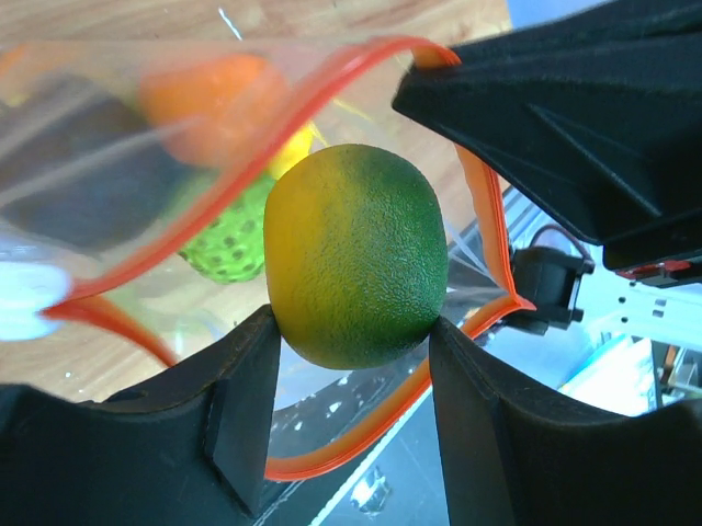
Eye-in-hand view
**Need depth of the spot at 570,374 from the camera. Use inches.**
Depth: 30.3 inches.

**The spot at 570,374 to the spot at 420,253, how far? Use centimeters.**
About 76.9 centimeters.

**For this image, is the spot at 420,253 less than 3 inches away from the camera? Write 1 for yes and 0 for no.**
0

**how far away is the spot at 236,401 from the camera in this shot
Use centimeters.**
9.2 centimeters, roughly.

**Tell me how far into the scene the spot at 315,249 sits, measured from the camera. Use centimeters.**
Estimated at 11.8 centimeters.

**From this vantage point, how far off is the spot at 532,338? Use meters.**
The spot at 532,338 sits about 0.668 meters away.

